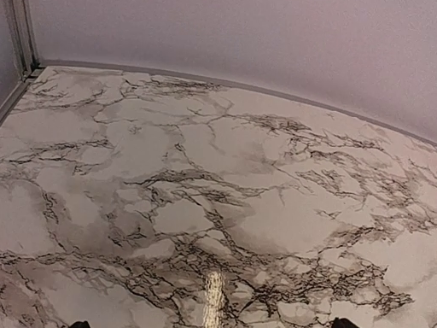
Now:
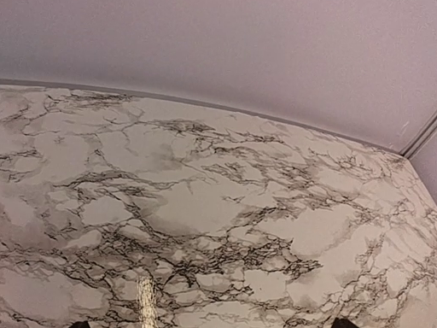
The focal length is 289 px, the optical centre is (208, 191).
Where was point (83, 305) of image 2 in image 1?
[143, 326]
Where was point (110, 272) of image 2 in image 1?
[179, 291]
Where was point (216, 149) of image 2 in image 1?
[312, 153]
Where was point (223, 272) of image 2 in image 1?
[308, 301]
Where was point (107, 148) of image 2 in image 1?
[189, 142]
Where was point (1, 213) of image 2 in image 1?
[61, 210]
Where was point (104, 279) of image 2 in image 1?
[171, 299]
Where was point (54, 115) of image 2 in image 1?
[131, 102]
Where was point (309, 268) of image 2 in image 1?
[400, 303]
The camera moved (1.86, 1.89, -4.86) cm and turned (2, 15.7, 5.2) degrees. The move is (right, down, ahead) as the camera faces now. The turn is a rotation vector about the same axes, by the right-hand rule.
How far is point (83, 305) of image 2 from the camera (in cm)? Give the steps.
Match in image 1: (143, 326)
Lens distortion: too large to triangulate
Estimated depth ≈ 24.4 cm
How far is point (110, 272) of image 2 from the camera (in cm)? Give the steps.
Match in image 1: (179, 291)
Lens distortion: too large to triangulate
Estimated depth ≈ 27.5 cm
